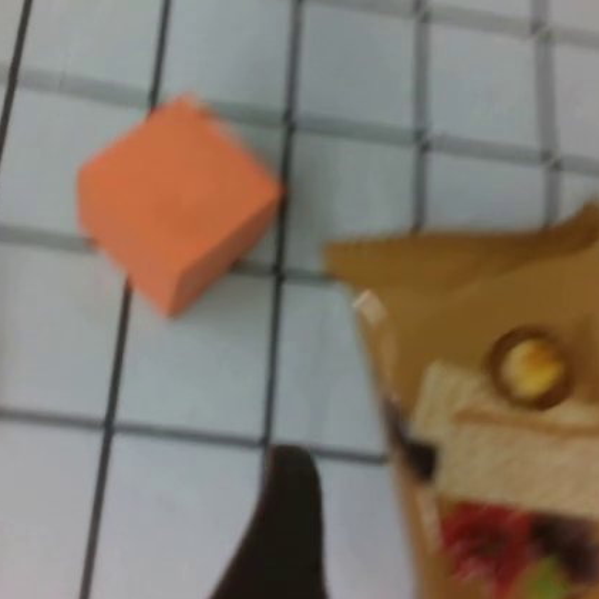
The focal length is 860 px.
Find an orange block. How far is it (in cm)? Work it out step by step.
Position in the image: (177, 201)
Edge pixels: (120, 140), (231, 262)
Span in the image = sqrt((231 - 120)**2 + (262 - 140)**2) = 165 px
Physical span ~ 4.1 cm
Distance from the camera = focal length * physical span / span in the image = 860 * 4.1 / 165 = 21.4 cm
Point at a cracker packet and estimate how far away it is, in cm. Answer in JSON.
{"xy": [524, 450], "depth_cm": 19.8}
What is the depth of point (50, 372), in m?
0.21
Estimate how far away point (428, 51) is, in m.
0.26
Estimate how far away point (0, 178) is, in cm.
22.4
